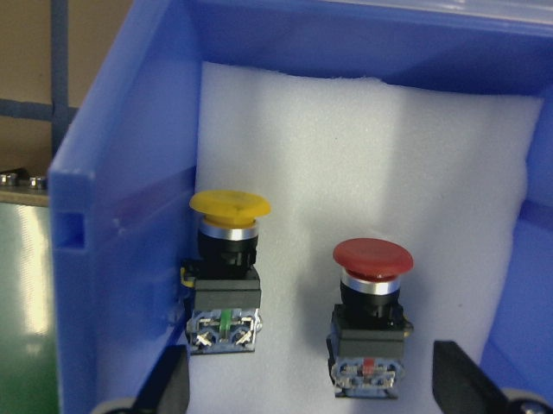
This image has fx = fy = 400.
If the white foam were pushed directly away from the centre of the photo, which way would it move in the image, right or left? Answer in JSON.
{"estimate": "right"}

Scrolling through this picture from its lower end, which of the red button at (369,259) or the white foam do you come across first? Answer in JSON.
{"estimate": "the red button"}

